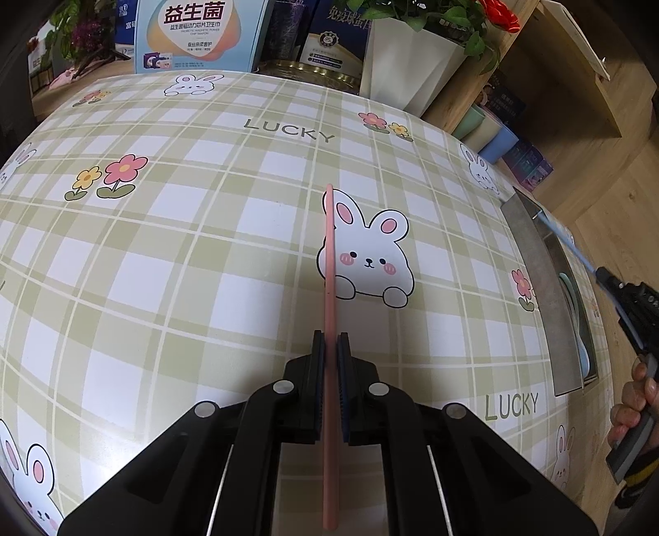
The point at x=396, y=277 is how far from the camera? 16.8 centimeters
Tell me how far into the scene the point at x=174, y=370 sits, measured from the camera. 9.9 centimeters
Based on this photo, what's the distance between the point at x=328, y=470 and the point at x=174, y=370? 8.7 centimeters
The point at x=218, y=206 farther than the point at x=157, y=281 by? 3.6 centimeters
